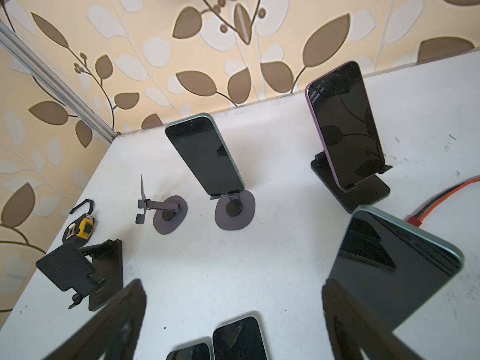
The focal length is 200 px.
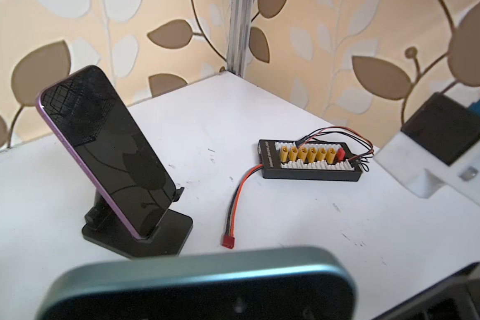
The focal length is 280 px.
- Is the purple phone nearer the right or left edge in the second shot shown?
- Left
